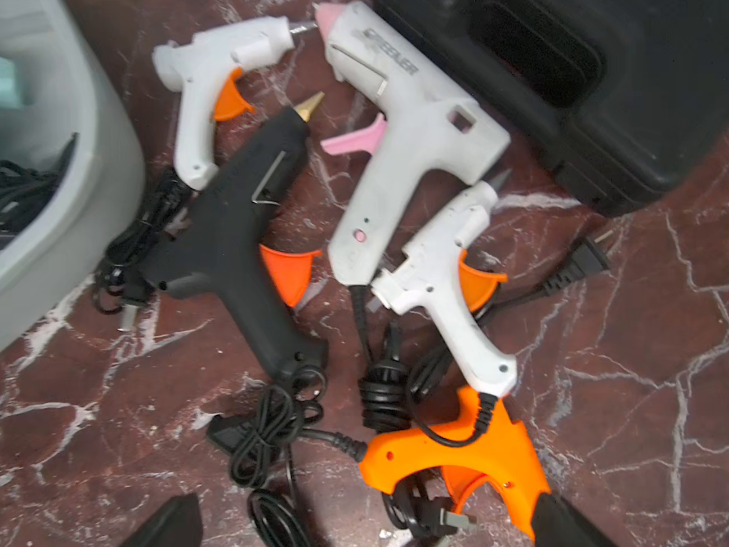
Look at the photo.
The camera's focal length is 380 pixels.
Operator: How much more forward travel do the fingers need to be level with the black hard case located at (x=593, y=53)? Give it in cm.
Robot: 19.9 centimetres
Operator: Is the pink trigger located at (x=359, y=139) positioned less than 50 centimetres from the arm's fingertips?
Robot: Yes
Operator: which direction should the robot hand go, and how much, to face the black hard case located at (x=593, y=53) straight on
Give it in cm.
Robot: Right: 13.4 centimetres, up: 10.8 centimetres
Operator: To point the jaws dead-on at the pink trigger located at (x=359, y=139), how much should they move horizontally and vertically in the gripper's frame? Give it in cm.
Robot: Left: 0.5 centimetres, up: 6.2 centimetres
